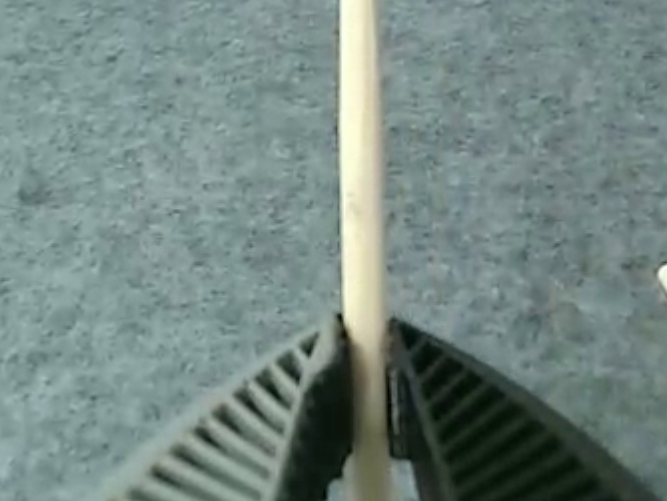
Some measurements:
<question>Camera-to-point at (70,350) range? I need it in centimeters.</question>
<answer>25.3 centimetres from the camera.</answer>
<question>Give the depth of the point at (124,84) relative to the camera. I need it in centimeters.</question>
<answer>That's 32.0 centimetres.</answer>
<question>Tell me how far into the scene the single wooden chopstick at (358,146) sits, measured from the camera. I need it in centimeters.</question>
<answer>Maybe 11.3 centimetres.</answer>
<question>Which is the far one, the point at (134,22) or the point at (510,200)?</question>
<answer>The point at (134,22) lies farther out.</answer>
<question>How far do you reckon the point at (22,446) is from the single wooden chopstick at (358,146)? I need it in centimeters.</question>
<answer>Just about 15.9 centimetres.</answer>
<question>From the camera, how far is the point at (22,446)? I need it in centimeters.</question>
<answer>Estimated at 23.7 centimetres.</answer>
<question>For this image, is the point at (220,270) less than 10 centimetres away from the camera? True or false?</question>
<answer>false</answer>
